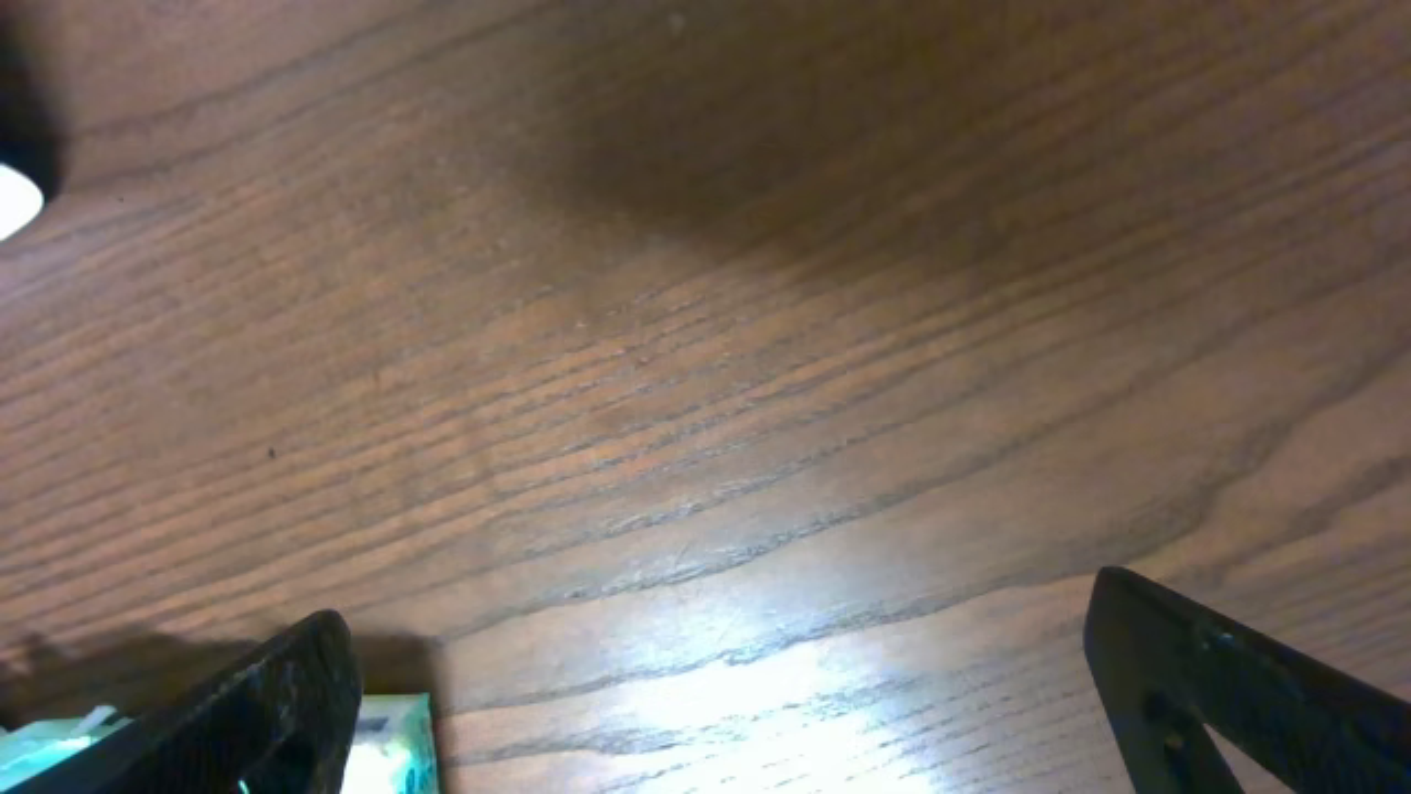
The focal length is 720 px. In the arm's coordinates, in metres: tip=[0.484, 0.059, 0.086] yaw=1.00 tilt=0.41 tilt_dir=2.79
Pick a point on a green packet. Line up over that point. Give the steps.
Green packet: pixel (393, 746)
Spot straight below the gripper: (734, 516)
Offset right in the picture ≈ -0.084 m
Offset up in the picture ≈ -0.056 m
Picture right, in the arm's axes = (cos(yaw), sin(yaw)) = (cos(1.00), sin(1.00)) = (0.540, 0.841)
Picture up, in the arm's axes = (-sin(yaw), cos(yaw)) = (-0.841, 0.540)
Move = offset right * picture right + offset up * picture up = -0.084 * (0.540, 0.841) + (-0.056) * (-0.841, 0.540) = (0.002, -0.101) m
Target = tip + move = (0.484, 0.059) + (0.002, -0.101) = (0.486, -0.042) m
Distance to move = sqrt(0.002^2 + (-0.101)^2) = 0.101 m
Lined up already (within 0.02 m)? 0.101 >= 0.02, so no
